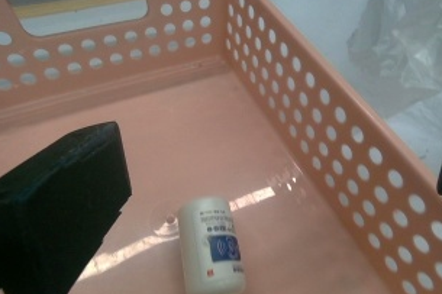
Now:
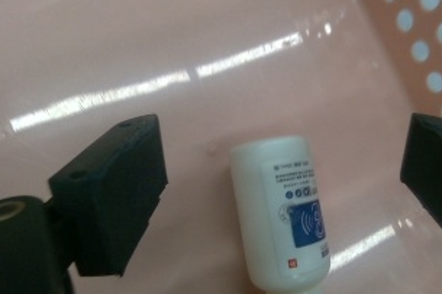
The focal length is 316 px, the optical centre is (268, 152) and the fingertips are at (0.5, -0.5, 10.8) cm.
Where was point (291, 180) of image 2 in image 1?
[211, 220]
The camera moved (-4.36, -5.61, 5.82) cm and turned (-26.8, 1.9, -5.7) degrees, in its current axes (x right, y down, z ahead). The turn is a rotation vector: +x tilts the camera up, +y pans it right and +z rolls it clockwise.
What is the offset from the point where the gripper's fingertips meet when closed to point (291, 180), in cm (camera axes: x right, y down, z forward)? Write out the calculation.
Same point in image 1: (211, 220)
Lens distortion: small
With the camera's turn undone = (211, 220) rotated by (26.8, -1.9, 5.7) degrees = (200, 63)
Shift in y = 63 − 180 = -117 px
Pixels from centre = 63 − 152 = -89 px
Depth = (focal length × move down − pixels from centre × move ahead) ÷ shift = (316 × (-5.61) − (-89) × 5.82) ÷ (-117) = (-1772.76 − (-517.98)) ÷ (-117) = -1254.78 ÷ (-117) = 10.7 cm
Right of the camera = (x − centre x) × depth ÷ focal length = (291 − 268) × 10.7 ÷ 316 = 0.8 cm
Down from the camera = (y − centre y) × depth ÷ focal length = (180 − 152) × 10.7 ÷ 316 = 0.9 cm
Offset = (right, down, depth) − fingertips = (0.8, 0.9, 10.7) − (0.5, -0.5, 10.8) = (0.3, 1.4, -0.1) cm
Between the fingers? maybe
